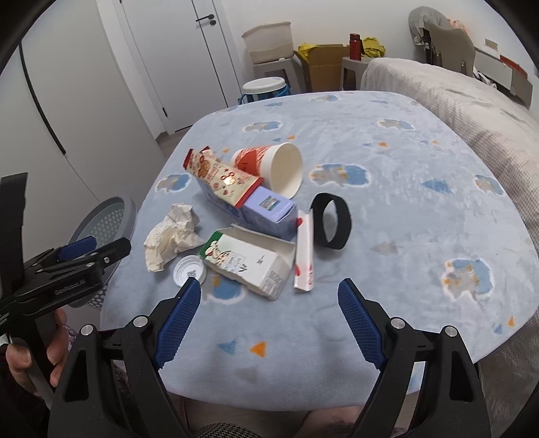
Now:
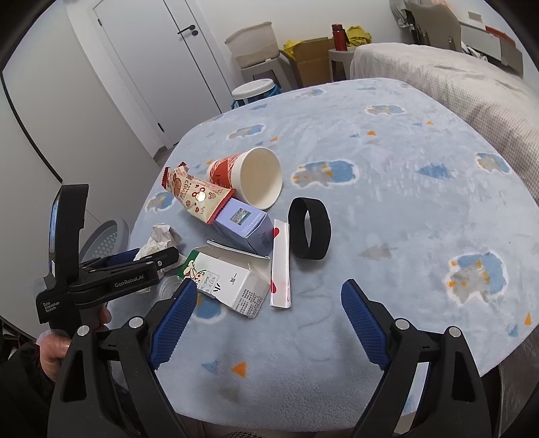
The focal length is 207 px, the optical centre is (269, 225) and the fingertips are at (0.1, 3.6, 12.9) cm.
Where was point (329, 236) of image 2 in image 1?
[350, 230]
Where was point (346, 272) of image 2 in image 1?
[360, 262]
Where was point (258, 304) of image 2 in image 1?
[280, 286]
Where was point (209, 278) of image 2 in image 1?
[234, 259]
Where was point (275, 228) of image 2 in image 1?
[298, 218]
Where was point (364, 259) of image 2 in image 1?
[375, 253]
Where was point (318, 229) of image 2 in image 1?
[342, 222]
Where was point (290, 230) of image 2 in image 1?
[314, 221]
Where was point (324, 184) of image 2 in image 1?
[340, 184]
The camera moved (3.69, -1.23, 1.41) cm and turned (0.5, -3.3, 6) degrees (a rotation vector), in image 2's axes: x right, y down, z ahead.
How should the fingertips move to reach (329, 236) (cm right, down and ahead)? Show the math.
Same point in image 1: (350, 230)
Lens distortion: too large to triangulate
Estimated depth ≈ 16.9 cm
Right of the camera = (x - centre x) × depth / focal length = (329 - 269) × 16.9 / 207 = 4.9 cm
Down from the camera = (y - centre y) × depth / focal length = (236 - 225) × 16.9 / 207 = 0.9 cm
From the fingertips = (right, down, depth) - fingertips = (4.9, 0.9, 16.9) - (0.1, 3.6, 12.9) = (4.8, -2.7, 4.0) cm
Between the fingers? no
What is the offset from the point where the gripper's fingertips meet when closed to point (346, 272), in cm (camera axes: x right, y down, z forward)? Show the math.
Same point in image 1: (360, 262)
Lens distortion: too large to triangulate
Estimated depth ≈ 17.1 cm
Right of the camera ≈ 6.8 cm
Down from the camera ≈ 4.1 cm
From the fingertips = (right, down, depth) - fingertips = (6.8, 4.1, 17.1) - (0.1, 3.6, 12.9) = (6.7, 0.5, 4.2) cm
Between the fingers? no
